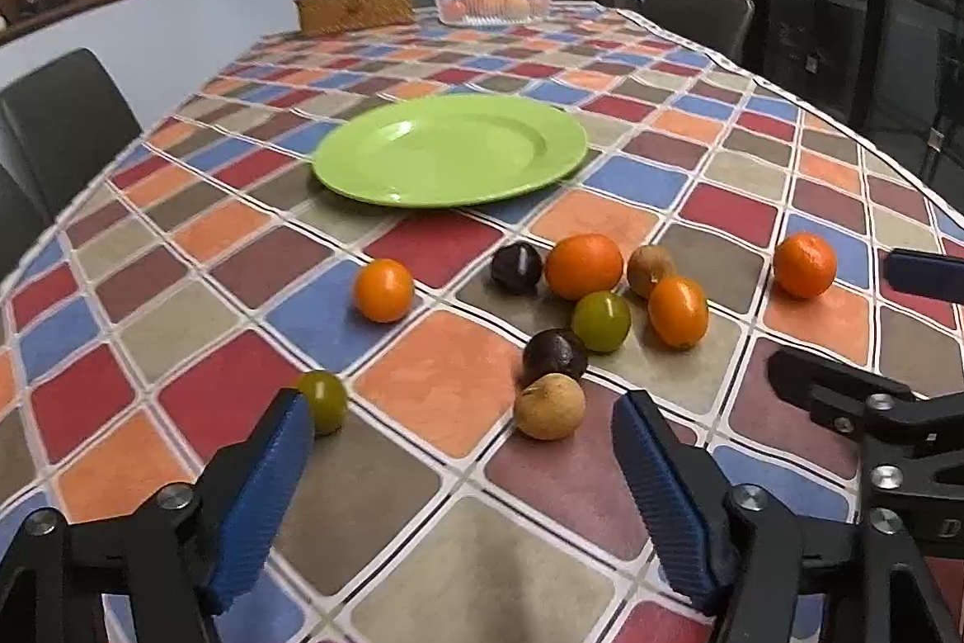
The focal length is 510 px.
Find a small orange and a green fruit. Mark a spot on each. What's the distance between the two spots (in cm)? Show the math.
Small orange: at (584, 264), depth ≈ 23.4 cm
Green fruit: at (602, 316), depth ≈ 22.0 cm
Gap in the image plane ≈ 2.4 cm
Depth gap = 23.4 − 22.0 = 1.4 cm
Straight-line distance = √(gap in the image plane² + depth gap²) = √(2.4² + 1.4²) = 2.8 cm
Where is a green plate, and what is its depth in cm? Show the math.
Pixel: (442, 148)
Edge pixels: (313, 164), (586, 137)
Apparent size = √((586 − 313)² + (164 − 137)²) = 274 px
Actual size ≈ 21.3 cm
Distance = focal length × actual size ÷ apparent size = 510 × 21.3 ÷ 274 = 39.6 cm
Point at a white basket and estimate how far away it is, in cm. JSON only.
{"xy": [474, 3], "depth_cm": 90.4}
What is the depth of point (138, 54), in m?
1.220
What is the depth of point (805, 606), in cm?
11.5
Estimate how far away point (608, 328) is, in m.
0.218
